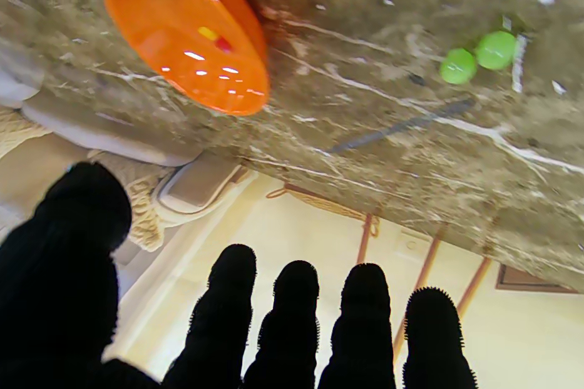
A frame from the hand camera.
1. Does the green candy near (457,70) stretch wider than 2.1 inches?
No
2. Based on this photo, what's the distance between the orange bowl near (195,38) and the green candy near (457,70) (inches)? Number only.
8.1
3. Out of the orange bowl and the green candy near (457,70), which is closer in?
green candy
